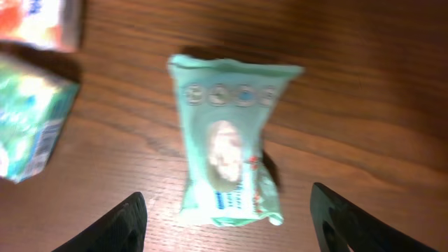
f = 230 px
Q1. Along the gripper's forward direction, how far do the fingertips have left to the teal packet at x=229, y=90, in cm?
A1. Roughly 7.1 centimeters.

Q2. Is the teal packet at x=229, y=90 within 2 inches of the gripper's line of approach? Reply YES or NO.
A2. YES.

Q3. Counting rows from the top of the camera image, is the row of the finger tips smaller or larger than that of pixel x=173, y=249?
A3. Smaller.

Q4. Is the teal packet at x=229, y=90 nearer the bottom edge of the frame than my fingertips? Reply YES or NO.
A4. NO.

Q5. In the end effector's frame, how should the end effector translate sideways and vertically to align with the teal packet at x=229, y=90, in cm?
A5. 0.4 centimeters to the right; 3.0 centimeters up.

